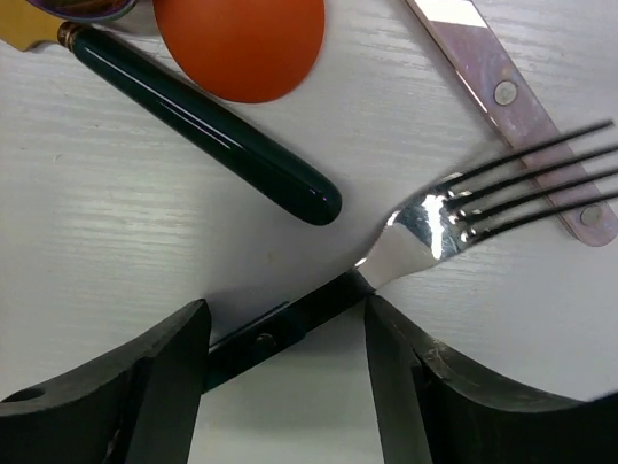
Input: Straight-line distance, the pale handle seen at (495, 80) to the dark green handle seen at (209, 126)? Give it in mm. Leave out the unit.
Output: 76
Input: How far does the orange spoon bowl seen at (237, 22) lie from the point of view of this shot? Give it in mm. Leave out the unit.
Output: 108
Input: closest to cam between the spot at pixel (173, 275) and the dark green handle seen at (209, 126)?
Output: dark green handle seen at (209, 126)
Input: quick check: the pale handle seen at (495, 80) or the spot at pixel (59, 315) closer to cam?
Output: pale handle seen at (495, 80)
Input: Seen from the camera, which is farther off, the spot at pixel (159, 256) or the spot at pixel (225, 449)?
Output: spot at pixel (225, 449)
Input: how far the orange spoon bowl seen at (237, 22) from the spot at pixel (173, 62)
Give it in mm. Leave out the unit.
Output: 22
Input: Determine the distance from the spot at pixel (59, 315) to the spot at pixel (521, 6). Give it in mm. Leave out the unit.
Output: 163
